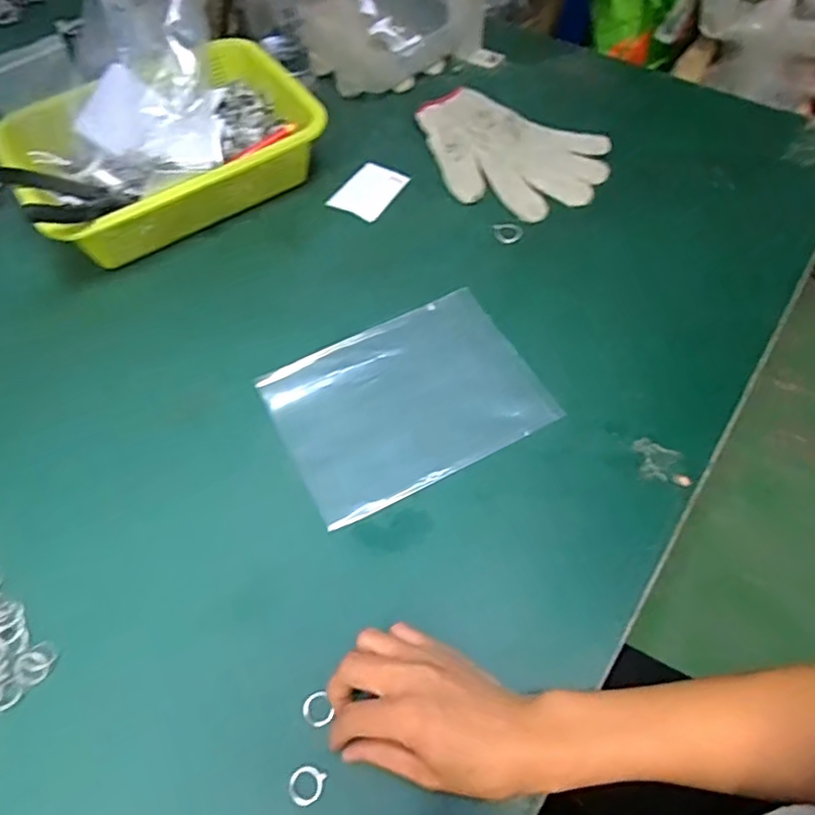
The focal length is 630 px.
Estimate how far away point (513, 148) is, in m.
0.637
